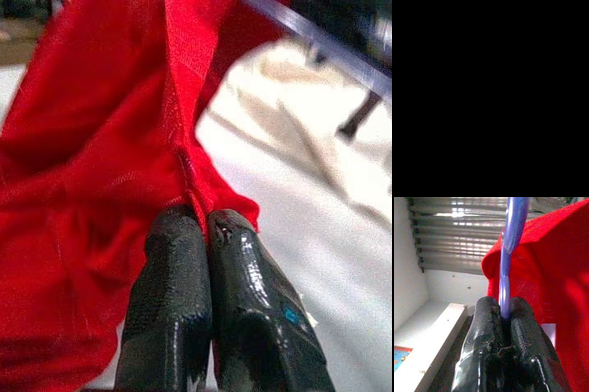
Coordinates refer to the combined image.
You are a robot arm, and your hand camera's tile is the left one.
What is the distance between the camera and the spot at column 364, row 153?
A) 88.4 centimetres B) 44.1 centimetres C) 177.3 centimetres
B
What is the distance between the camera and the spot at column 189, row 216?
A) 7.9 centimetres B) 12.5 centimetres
A
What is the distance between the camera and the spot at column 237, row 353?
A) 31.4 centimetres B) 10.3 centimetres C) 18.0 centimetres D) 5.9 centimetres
D
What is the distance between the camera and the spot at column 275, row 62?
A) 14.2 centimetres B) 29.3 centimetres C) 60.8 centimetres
C
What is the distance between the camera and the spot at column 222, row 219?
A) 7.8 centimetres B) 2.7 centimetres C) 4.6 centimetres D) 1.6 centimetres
A
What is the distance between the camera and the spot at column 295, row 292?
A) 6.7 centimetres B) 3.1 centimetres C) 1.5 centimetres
A
